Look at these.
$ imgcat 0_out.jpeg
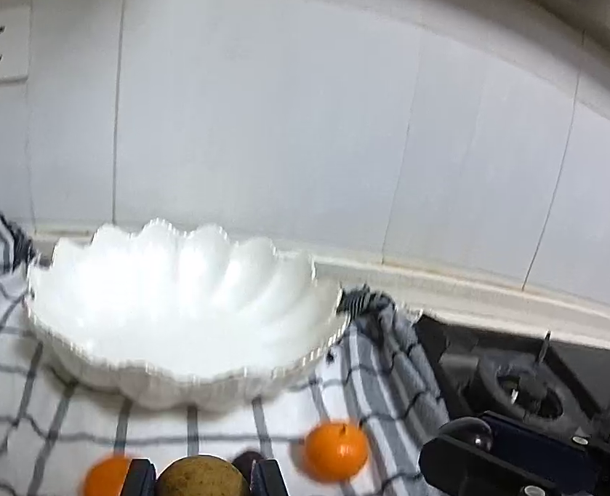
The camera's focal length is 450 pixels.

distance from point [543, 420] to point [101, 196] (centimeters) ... 52
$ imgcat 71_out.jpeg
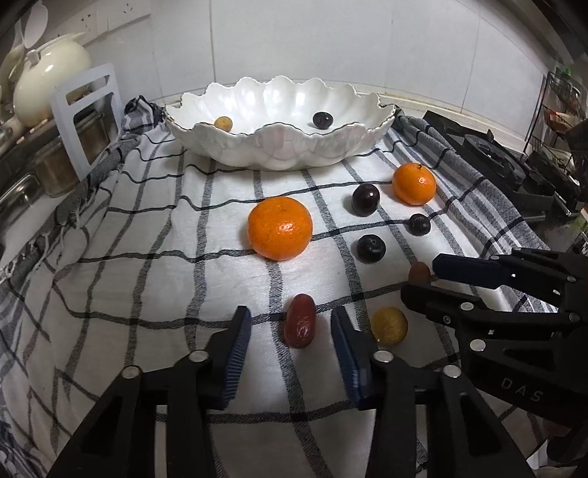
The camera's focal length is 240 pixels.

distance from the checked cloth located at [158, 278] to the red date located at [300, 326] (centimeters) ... 11
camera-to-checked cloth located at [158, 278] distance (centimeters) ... 15
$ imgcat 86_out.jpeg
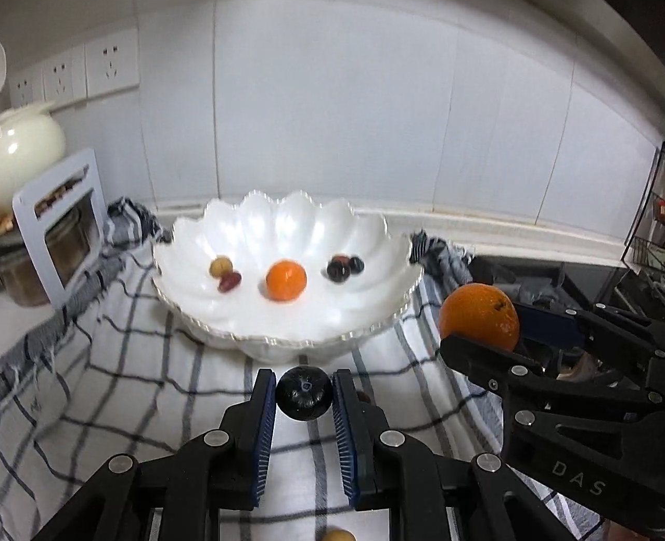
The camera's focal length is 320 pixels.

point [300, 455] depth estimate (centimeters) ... 21
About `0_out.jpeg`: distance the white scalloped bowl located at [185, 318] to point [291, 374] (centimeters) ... 17
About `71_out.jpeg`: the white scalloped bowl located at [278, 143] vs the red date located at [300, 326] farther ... white scalloped bowl
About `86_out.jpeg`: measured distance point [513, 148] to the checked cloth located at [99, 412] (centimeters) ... 66
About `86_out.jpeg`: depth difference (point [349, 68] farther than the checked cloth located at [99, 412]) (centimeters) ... 16
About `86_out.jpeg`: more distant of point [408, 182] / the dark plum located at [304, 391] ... point [408, 182]
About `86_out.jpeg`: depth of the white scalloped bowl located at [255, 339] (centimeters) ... 22
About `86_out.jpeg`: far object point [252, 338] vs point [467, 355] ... point [252, 338]
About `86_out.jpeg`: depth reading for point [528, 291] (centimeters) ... 34
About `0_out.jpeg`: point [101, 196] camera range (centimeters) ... 49
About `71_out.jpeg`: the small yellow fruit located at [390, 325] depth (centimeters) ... 12
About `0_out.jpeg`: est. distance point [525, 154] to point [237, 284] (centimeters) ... 43
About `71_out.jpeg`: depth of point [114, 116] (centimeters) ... 29
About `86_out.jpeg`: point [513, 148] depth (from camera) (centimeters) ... 46
